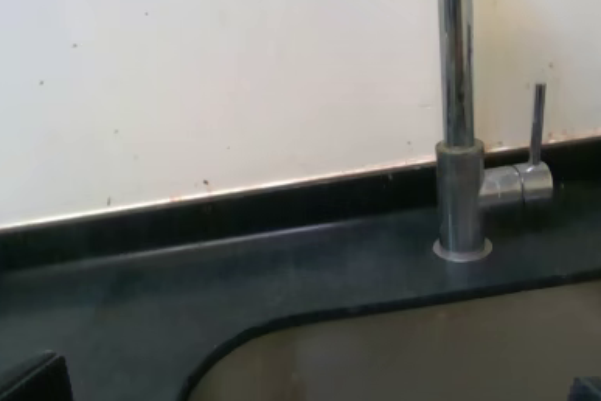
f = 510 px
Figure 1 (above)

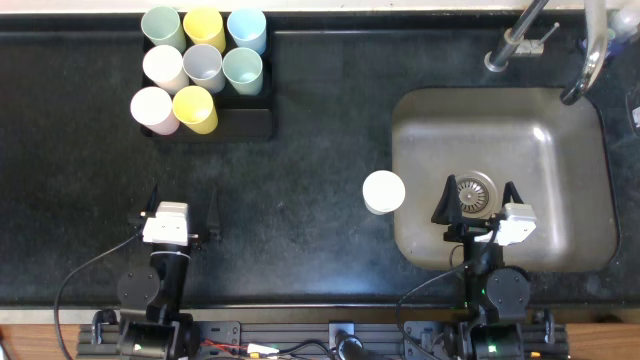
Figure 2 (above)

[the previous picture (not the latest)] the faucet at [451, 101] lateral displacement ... Right: 10 cm.
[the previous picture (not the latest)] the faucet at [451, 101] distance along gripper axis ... 31 cm.
